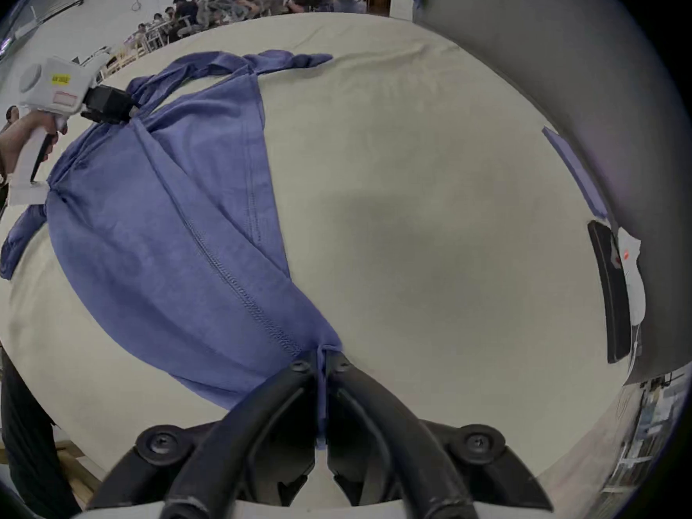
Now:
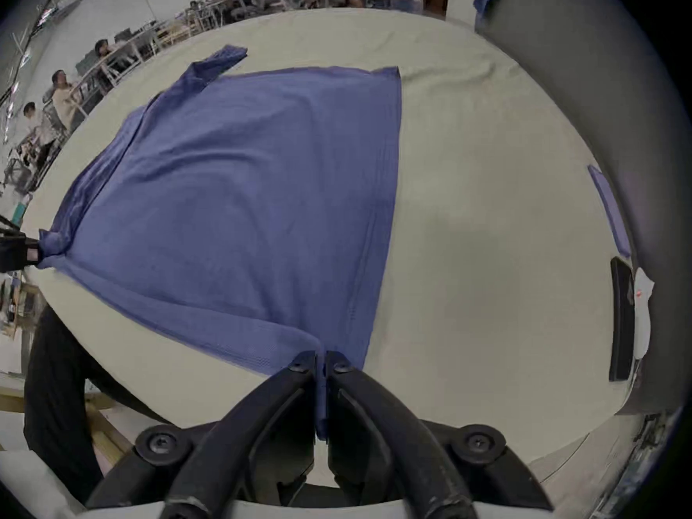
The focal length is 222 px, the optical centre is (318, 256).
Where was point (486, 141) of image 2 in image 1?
[412, 114]
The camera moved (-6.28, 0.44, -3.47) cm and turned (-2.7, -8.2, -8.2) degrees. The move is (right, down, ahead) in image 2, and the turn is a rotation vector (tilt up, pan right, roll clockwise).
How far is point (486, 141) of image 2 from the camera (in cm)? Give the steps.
Match in image 1: (412, 114)
Lens distortion: too large to triangulate
Depth ≈ 19.2 cm
